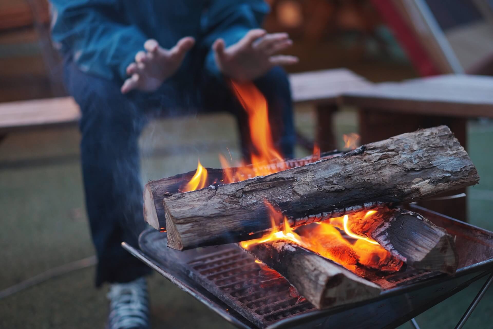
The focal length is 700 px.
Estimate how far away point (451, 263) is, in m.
0.828
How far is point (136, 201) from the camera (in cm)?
120.0
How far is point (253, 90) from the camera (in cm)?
133.9
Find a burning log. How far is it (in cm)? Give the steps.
Position in the image: (323, 190)
Edge pixels: (167, 227), (466, 155)
Size in pixels = sqrt((466 - 167)^2 + (227 - 155)^2) = 308 px
Real size: about 39.5 cm
Depth = focal length * real size / size in pixels = 700 * 39.5 / 308 = 89.8 cm
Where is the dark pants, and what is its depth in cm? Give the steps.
Position in the image: (122, 151)
Edge pixels: (86, 202), (279, 68)
Size in pixels = sqrt((279 - 86)^2 + (202 - 68)^2) = 235 px
Real size: about 40.1 cm
Depth = focal length * real size / size in pixels = 700 * 40.1 / 235 = 119.4 cm
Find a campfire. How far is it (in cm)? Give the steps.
Position in the image: (319, 208)
Edge pixels: (144, 206), (474, 183)
Size in pixels = sqrt((474 - 144)^2 + (206 - 183)^2) = 331 px
Real size: about 42.8 cm
Depth = focal length * real size / size in pixels = 700 * 42.8 / 331 = 90.5 cm
